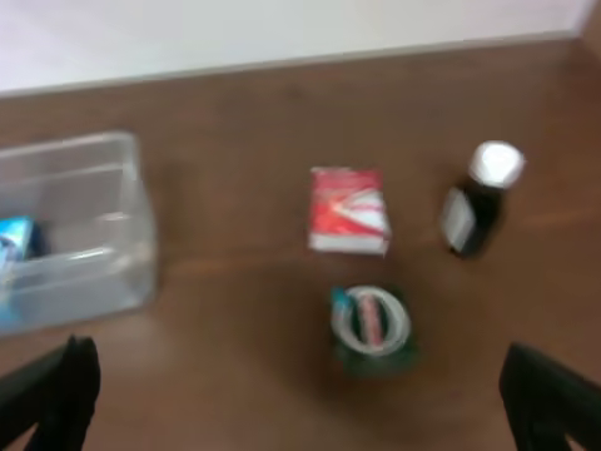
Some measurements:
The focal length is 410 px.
> What advance is still needed to bring the fingertips level with the container at x=68, y=183 (cm)?
about 27.3 cm
> In this picture, the red-and-white box at x=348, y=211 is left of the gripper or right?
right
> Should you shift left or right to be lined up with the container at x=68, y=183?
left
> What forward distance along the gripper's pointing direction separates the fingertips from the red-and-white box at x=348, y=211 (cm)?
about 27.7 cm
